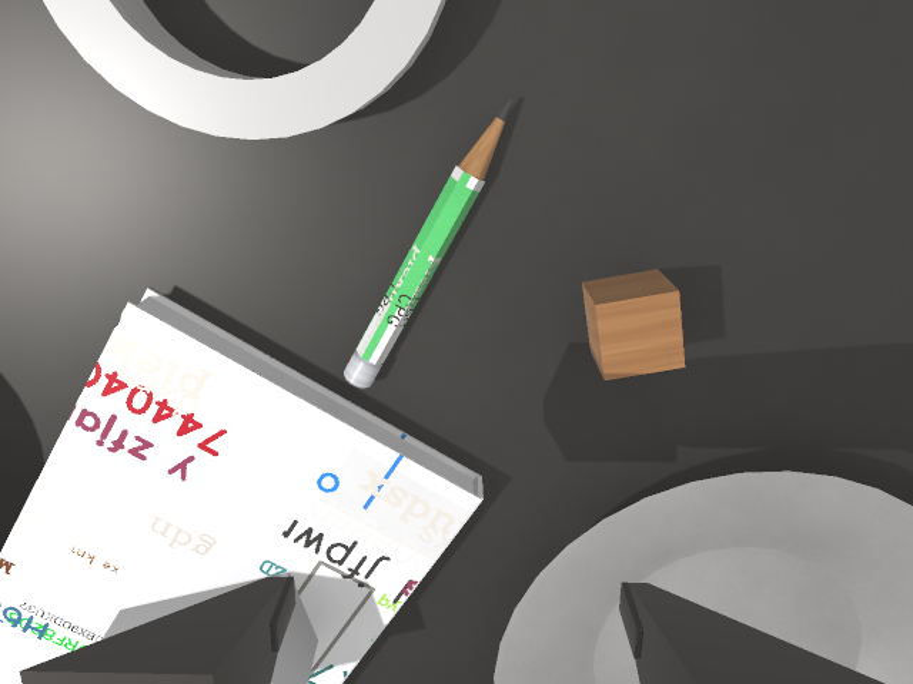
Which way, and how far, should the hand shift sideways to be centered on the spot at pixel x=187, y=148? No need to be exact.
0.08 m left
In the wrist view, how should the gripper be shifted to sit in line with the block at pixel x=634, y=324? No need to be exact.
0.05 m right, 0.04 m up
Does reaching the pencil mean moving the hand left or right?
left
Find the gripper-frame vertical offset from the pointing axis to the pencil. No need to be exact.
0.06 m up
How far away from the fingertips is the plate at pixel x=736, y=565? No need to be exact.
0.15 m
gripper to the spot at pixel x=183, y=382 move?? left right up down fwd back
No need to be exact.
0.09 m left, 0.02 m up, 0.07 m forward
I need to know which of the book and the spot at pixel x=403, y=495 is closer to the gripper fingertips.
the spot at pixel x=403, y=495
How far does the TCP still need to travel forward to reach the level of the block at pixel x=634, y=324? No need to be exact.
0.07 m
